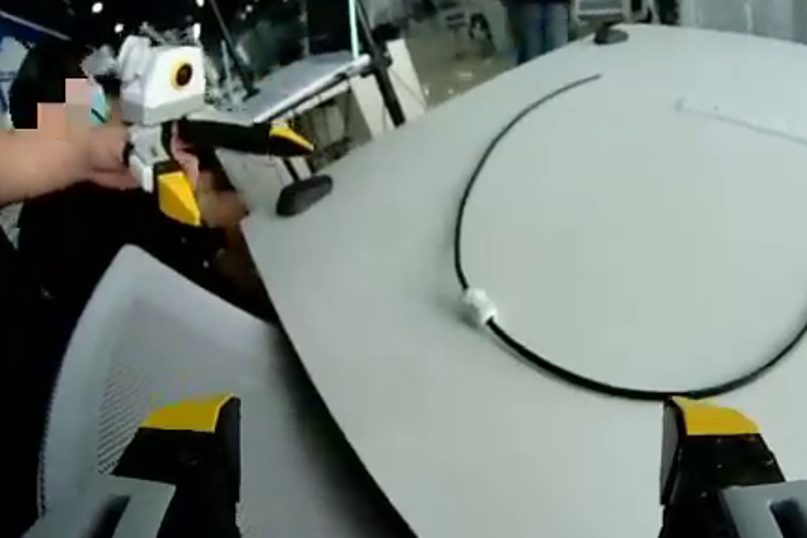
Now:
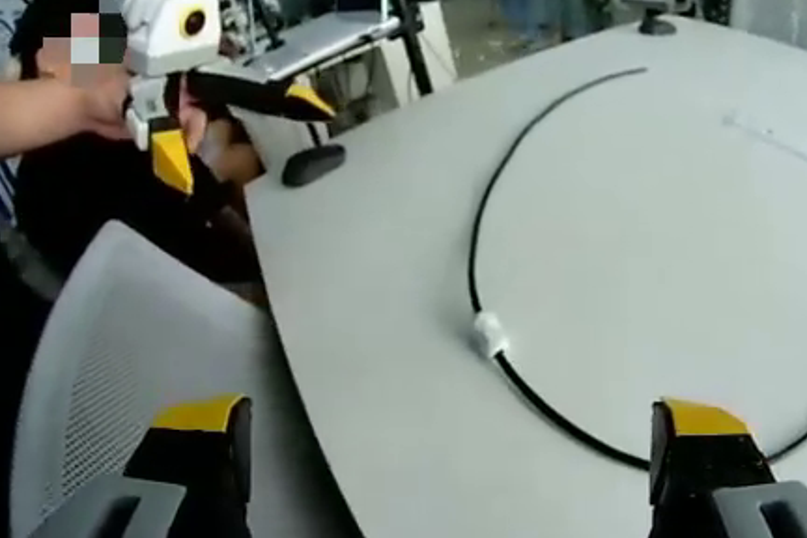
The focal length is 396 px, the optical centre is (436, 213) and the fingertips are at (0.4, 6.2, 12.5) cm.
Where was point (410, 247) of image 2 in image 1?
[400, 250]
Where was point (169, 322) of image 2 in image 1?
[189, 334]
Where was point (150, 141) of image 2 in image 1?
[155, 182]
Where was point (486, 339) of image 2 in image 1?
[476, 309]
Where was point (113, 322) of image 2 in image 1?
[135, 339]
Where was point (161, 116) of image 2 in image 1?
[163, 160]
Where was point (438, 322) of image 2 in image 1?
[432, 305]
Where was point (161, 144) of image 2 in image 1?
[168, 184]
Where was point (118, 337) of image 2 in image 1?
[143, 352]
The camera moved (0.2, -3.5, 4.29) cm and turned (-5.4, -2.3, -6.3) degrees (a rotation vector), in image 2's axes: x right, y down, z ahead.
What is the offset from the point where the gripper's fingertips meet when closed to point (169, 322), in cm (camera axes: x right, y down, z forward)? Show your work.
Match in image 1: (189, 334)
Lens distortion: too large to triangulate
Depth by eye ~ 26.5 cm
Right of the camera ~ -22.2 cm
Down from the camera ~ 9.0 cm
From the fingertips = (right, down, depth) - fingertips = (-22.2, 9.0, 26.5) - (0.4, 6.2, 12.5) = (-22.6, 2.8, 14.0) cm
Between the fingers? no
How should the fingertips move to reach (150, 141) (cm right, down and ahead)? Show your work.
Match in image 1: (155, 182)
Lens distortion: too large to triangulate
Depth by eye ~ 21.3 cm
Right of the camera ~ -19.3 cm
Down from the camera ~ -4.9 cm
From the fingertips = (right, down, depth) - fingertips = (-19.3, -4.9, 21.3) - (0.4, 6.2, 12.5) = (-19.7, -11.1, 8.8) cm
Between the fingers? no
